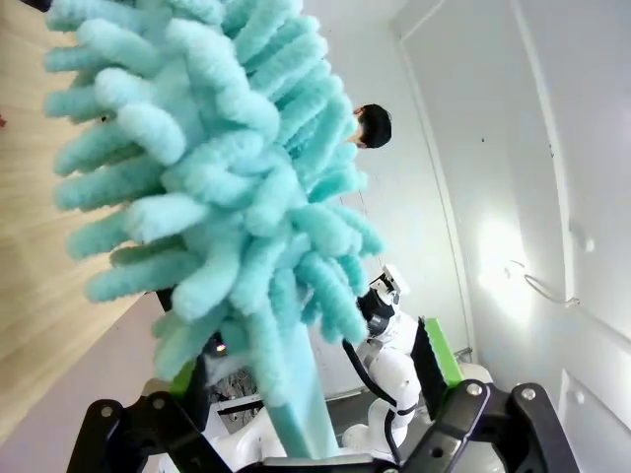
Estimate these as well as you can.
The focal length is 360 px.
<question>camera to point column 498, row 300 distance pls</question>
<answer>roughly 3.11 meters</answer>
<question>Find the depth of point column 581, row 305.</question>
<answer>roughly 1.95 meters</answer>
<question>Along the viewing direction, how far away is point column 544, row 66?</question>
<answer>roughly 1.60 meters</answer>
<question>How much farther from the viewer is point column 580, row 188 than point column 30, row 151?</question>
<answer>roughly 1.58 meters</answer>
